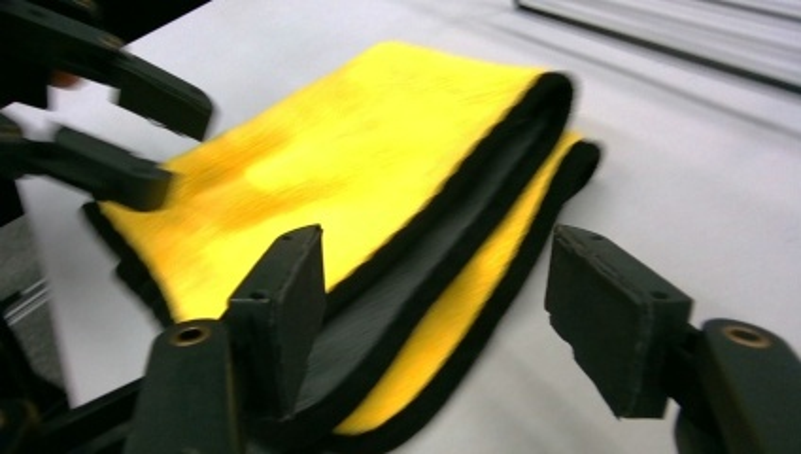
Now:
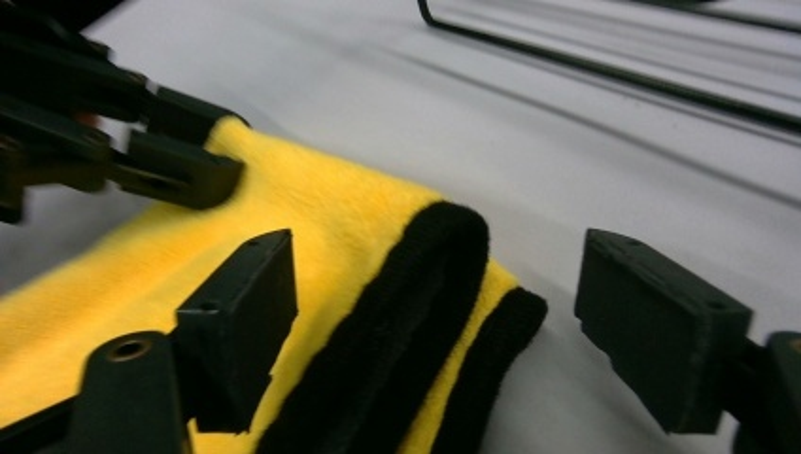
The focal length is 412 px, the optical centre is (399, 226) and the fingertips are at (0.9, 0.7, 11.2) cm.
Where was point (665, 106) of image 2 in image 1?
[686, 67]
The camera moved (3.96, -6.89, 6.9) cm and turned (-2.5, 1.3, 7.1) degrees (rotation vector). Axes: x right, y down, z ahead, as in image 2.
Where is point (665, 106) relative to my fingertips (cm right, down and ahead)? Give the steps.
Match in image 1: (686, 67)
Lens distortion: small
With the camera's turn undone = (686, 67) rotated by (2.5, -1.3, -7.1) degrees = (655, 14)
Parallax in y = 14 - 106 = -92 px
Pixels from centre = 14 - 226 = -212 px
Depth = (focal length × move down - pixels from centre × move ahead) / parallax = (412 × (-6.89) - (-212) × 6.9) / (-92) = (-2838.68 - (-1462.8)) / (-92) = -1375.88 / (-92) = 15.0 cm
Right of the camera = (x - centre x) × depth / focal length = (665 - 399) × 15.0 / 412 = 9.7 cm
Down from the camera = (y - centre y) × depth / focal length = (106 - 226) × 15.0 / 412 = -4.4 cm
From the fingertips = (right, down, depth) - fingertips = (9.7, -4.4, 15.0) - (0.9, 0.7, 11.2) = (8.8, -5.1, 3.8) cm
If I closed now, would that point be between the fingertips? no
